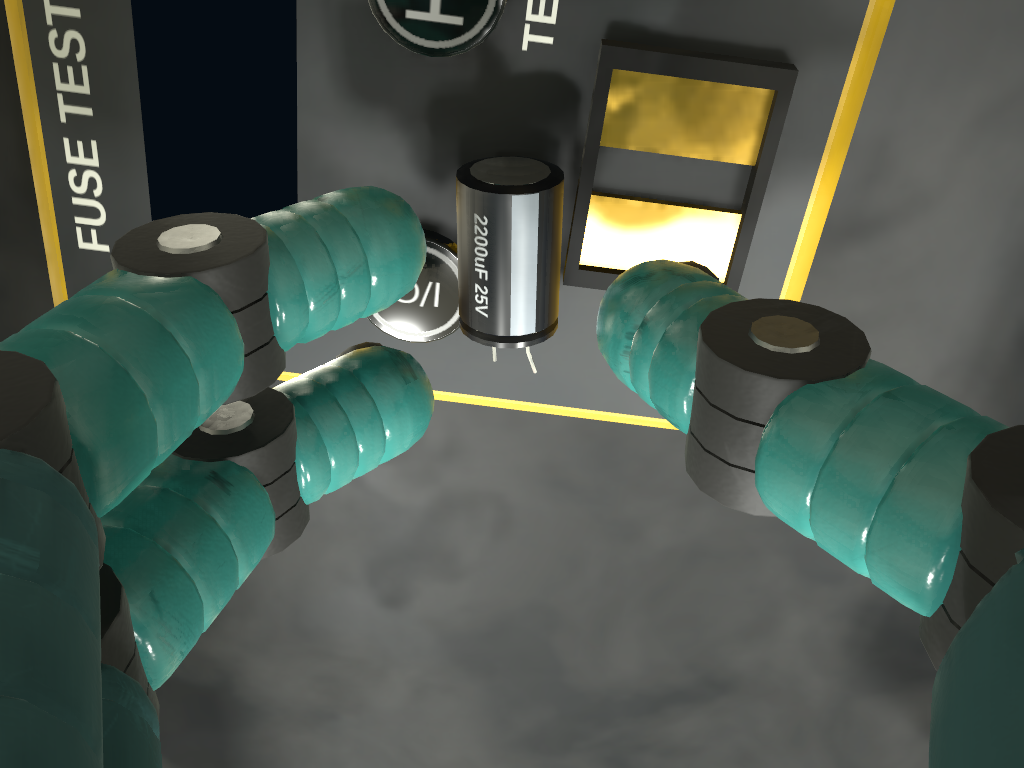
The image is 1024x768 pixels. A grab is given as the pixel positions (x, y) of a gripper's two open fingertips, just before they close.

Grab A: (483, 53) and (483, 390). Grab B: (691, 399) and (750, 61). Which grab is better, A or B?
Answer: A

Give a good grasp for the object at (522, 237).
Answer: [[387, 236], [636, 244]]

